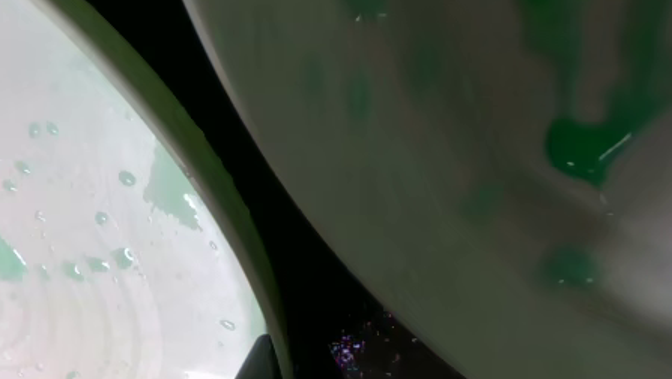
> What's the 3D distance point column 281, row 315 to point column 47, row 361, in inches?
~3.0 inches
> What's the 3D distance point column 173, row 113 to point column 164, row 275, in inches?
~1.4 inches
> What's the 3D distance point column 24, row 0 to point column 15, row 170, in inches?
~1.4 inches
